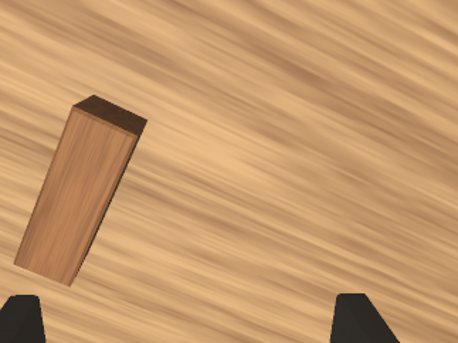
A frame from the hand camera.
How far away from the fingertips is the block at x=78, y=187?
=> 72 millimetres away.
